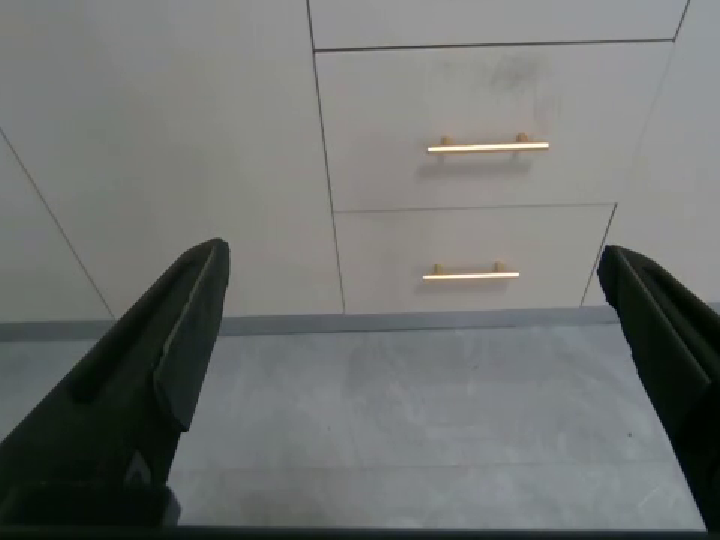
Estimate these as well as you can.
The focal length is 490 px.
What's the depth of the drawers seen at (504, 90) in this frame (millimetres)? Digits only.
557
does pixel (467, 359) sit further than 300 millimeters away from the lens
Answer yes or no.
yes
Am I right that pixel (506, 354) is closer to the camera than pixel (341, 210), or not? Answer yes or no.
no
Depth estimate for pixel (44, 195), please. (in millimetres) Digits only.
677
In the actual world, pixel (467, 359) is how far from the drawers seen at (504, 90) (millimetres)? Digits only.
457
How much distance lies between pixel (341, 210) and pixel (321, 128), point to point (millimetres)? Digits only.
125
